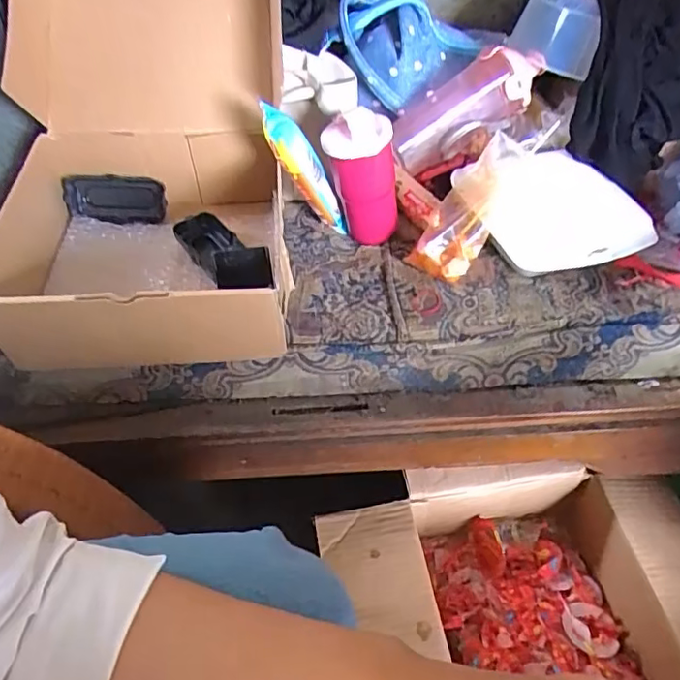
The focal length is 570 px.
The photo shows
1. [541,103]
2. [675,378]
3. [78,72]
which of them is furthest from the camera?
[78,72]

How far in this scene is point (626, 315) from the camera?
23.61 inches

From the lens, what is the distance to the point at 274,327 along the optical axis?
1.688 ft

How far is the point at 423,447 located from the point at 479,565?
0.786 feet

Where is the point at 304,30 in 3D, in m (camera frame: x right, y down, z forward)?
(-0.044, -0.384, 0.710)

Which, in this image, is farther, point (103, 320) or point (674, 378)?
point (674, 378)

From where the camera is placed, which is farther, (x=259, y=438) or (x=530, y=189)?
(x=530, y=189)

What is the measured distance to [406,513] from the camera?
0.681m

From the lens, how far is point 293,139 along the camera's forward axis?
0.591 metres

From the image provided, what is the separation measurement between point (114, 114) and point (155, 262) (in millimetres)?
579

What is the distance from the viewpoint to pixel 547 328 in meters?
0.590

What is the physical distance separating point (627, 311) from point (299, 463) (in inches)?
15.07

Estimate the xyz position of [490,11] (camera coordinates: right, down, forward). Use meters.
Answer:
(0.222, -0.485, 0.843)

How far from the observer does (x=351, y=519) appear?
67.9cm

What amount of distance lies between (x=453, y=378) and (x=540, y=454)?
0.457 ft

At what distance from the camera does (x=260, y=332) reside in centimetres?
51.6

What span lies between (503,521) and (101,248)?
60.8 centimetres

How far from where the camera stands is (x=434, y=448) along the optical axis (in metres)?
0.608

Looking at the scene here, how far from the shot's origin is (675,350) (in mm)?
592

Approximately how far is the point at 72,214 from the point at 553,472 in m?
0.666

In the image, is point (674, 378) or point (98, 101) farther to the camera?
point (98, 101)

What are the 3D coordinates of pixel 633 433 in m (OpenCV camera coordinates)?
(0.315, 0.100, 0.614)

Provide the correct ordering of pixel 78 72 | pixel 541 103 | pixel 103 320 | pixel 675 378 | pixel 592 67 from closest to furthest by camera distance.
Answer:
1. pixel 103 320
2. pixel 675 378
3. pixel 592 67
4. pixel 541 103
5. pixel 78 72
